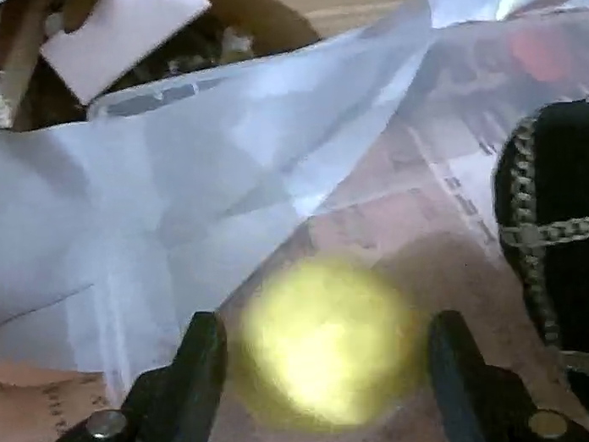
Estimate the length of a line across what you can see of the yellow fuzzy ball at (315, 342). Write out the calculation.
Real size ~ 4.0 cm
Edges: (237, 333), (425, 355)
Apparent size = sqrt((425 - 237)**2 + (355 - 333)**2) = 189 px
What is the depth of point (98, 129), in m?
0.185
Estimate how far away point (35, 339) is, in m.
0.173
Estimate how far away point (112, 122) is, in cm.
18.6
